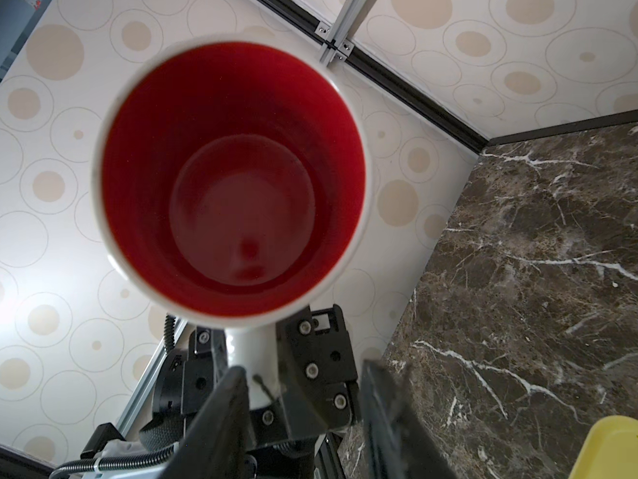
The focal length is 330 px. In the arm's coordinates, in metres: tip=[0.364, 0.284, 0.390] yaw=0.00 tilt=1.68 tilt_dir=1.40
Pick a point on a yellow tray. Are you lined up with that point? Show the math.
Yellow tray: at (628, 454)
Where the gripper would land if lowered vertically: below the image
Gap right in the image ≈ -0.026 m
Gap up in the image ≈ 0.151 m
Image right, in the arm's axes = (cos(yaw), sin(yaw)) = (cos(0.00), sin(0.00)) = (1.000, 0.000)
Image up, in the arm's axes = (-sin(yaw), cos(yaw)) = (0.000, 1.000)
Move = gap right · image right + gap up · image up = -0.026 · (1.000, 0.000) + 0.151 · (0.000, 1.000) = (-0.026, 0.151) m
Target = tip + move = (0.364, 0.284) + (-0.026, 0.151) = (0.338, 0.435) m
Length of the move = √((-0.026)² + 0.151²) = 0.153 m
Lined up (within 0.02 m)? 0.153 ≥ 0.02, so no
